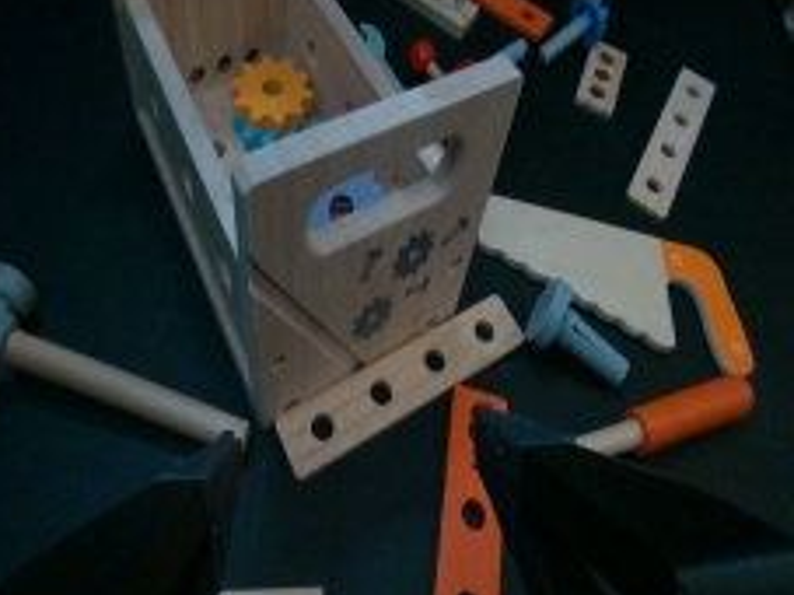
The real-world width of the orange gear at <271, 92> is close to 5 cm.
